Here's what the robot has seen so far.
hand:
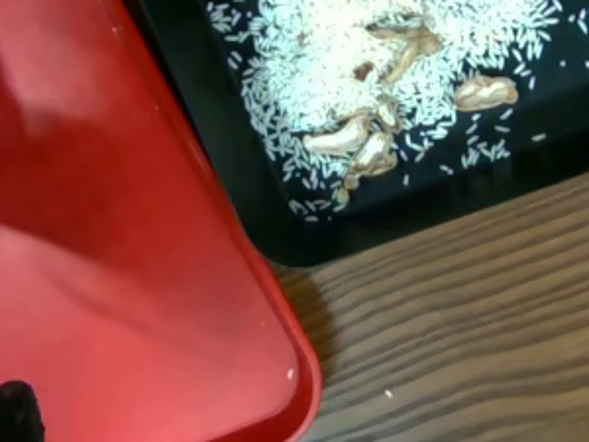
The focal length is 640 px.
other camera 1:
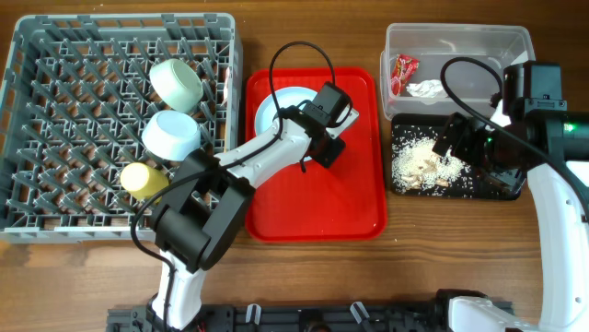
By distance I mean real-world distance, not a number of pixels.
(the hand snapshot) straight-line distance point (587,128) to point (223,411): 24.1 cm.
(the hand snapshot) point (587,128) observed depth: 27.2 cm.
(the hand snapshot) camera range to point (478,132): 28.5 cm.
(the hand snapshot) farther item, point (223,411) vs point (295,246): Point (223,411).
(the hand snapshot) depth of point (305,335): 32.3 cm.
